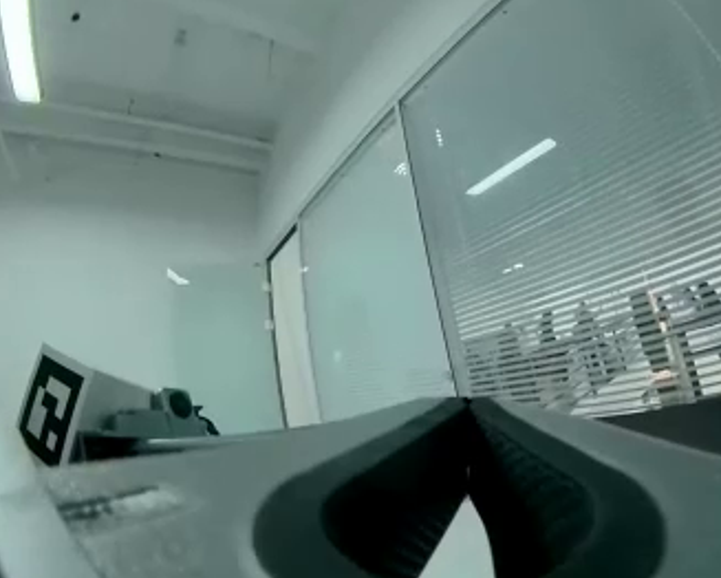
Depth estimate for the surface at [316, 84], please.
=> 219.0 centimetres, roughly.
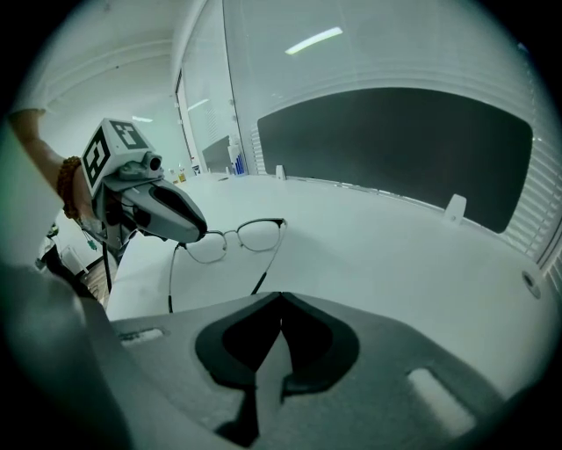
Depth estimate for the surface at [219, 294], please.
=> 13.6 centimetres, roughly.
